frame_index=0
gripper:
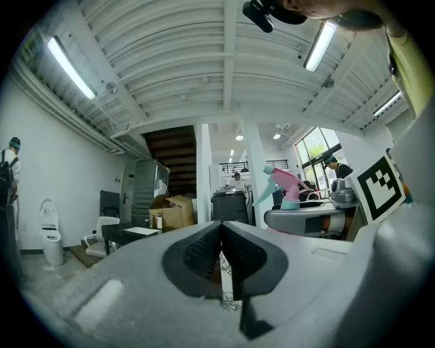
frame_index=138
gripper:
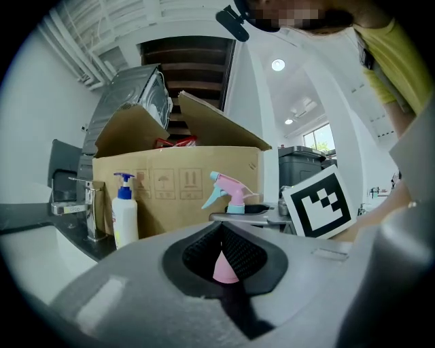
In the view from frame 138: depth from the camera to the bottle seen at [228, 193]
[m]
The bottle seen at [228, 193] sits about 0.18 m away.
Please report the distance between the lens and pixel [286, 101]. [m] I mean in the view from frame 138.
Roughly 4.22 m.
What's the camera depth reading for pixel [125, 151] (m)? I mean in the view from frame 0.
It's 2.53 m away.
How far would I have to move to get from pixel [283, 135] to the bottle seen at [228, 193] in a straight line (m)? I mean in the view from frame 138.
About 8.90 m apart.
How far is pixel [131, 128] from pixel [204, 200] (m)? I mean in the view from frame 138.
It comes to 0.39 m.
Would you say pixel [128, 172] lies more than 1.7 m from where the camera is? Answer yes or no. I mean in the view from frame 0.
yes
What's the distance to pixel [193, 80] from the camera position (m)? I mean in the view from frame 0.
Approximately 1.26 m.
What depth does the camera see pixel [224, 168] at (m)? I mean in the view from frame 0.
Around 7.69 m.
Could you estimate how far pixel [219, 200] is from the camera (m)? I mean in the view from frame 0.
Somewhere near 1.59 m.
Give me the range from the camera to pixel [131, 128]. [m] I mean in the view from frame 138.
Around 0.31 m.
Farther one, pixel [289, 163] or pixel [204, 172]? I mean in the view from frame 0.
Pixel [289, 163] lies farther out.
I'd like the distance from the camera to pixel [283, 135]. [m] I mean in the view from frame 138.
6.91 m.
